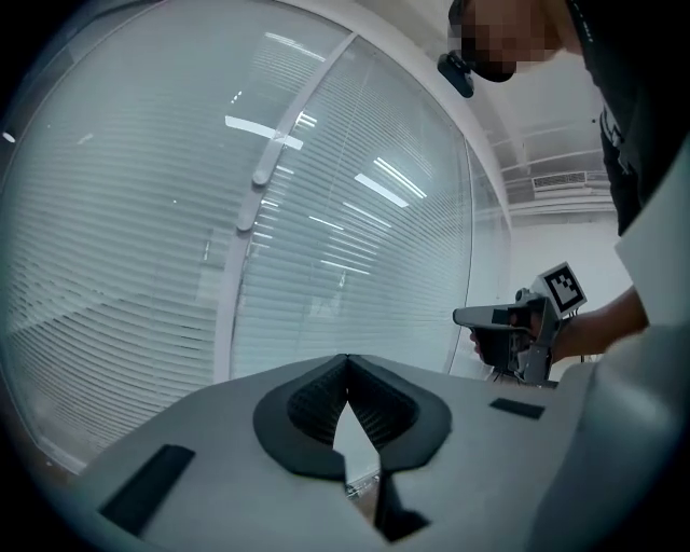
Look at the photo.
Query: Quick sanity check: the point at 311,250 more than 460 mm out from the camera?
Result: No.
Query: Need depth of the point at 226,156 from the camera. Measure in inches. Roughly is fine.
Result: 9
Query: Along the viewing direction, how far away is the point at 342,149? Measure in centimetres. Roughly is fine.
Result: 38
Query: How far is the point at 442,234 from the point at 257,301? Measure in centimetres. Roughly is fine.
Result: 72
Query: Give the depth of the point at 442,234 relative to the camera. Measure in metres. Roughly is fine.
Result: 0.63
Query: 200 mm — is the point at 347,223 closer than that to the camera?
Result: No.
